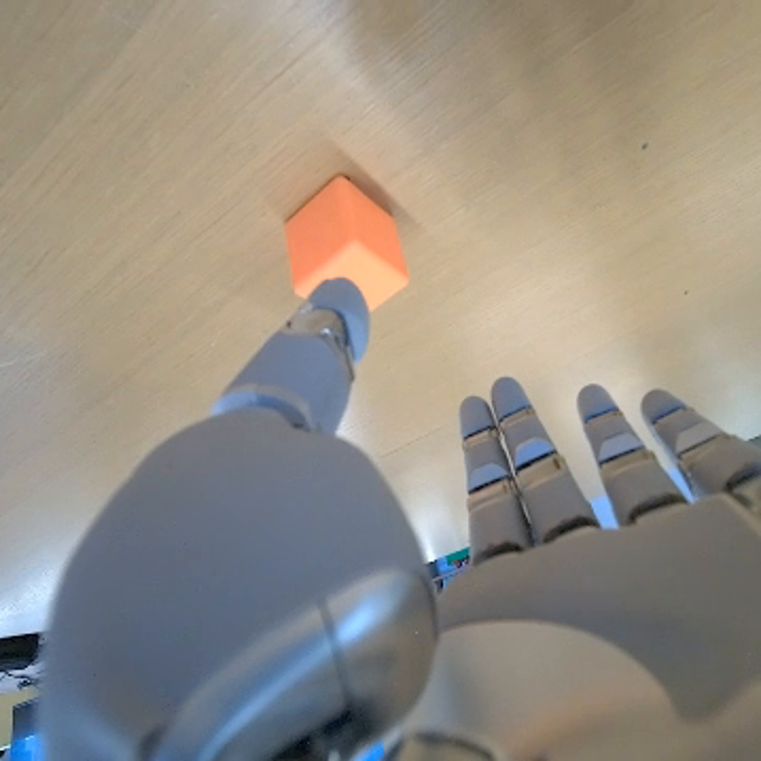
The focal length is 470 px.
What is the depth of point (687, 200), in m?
0.302
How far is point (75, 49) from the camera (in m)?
0.159
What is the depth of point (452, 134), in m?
0.221
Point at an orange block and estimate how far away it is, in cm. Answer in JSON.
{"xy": [342, 240], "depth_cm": 20.8}
